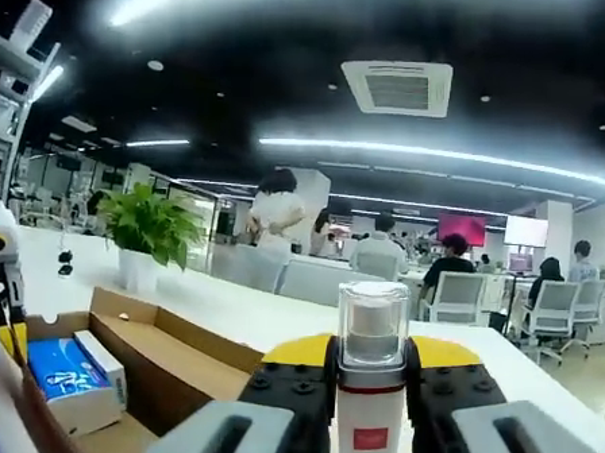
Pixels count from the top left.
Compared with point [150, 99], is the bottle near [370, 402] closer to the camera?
yes

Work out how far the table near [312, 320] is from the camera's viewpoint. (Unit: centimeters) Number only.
89.2

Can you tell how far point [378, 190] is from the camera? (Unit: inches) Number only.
180.2

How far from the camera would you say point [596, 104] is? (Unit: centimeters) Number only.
143.4

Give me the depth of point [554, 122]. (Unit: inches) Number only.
78.7

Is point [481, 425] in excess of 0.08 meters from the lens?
no

